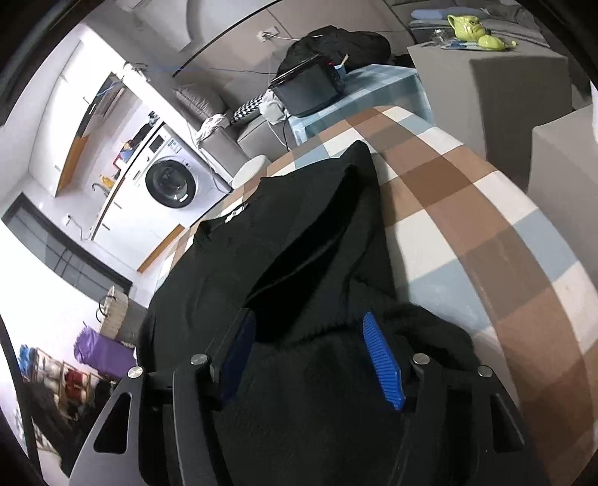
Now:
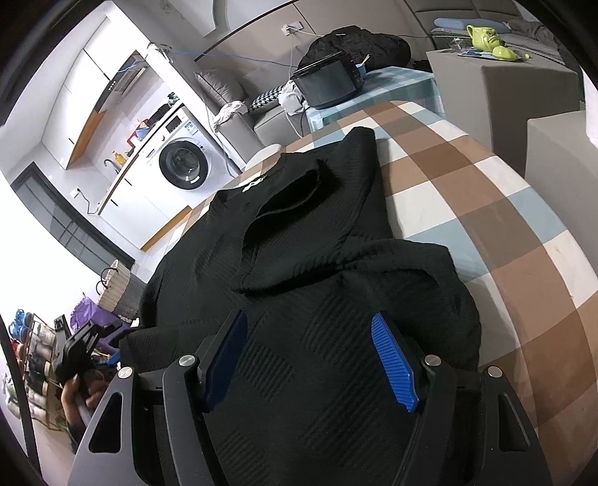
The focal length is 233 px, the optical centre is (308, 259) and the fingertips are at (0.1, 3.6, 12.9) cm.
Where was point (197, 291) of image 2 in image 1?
[190, 337]
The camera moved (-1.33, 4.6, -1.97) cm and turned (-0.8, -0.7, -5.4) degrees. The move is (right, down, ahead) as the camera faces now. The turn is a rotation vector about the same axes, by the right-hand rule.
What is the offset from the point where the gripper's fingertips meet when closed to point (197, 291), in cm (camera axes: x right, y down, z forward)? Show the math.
Match in image 1: (190, 337)
Lens distortion: too large to triangulate
Depth by eye ≈ 30.3 cm
Right of the camera ≈ -15.8 cm
Down from the camera ≈ 4.7 cm
Offset = (right, down, depth) - fingertips = (-15.8, 4.7, 30.3) - (0.1, 3.6, 12.9) = (-15.9, 1.1, 17.4) cm
Would the fingertips close on that exact spot? no
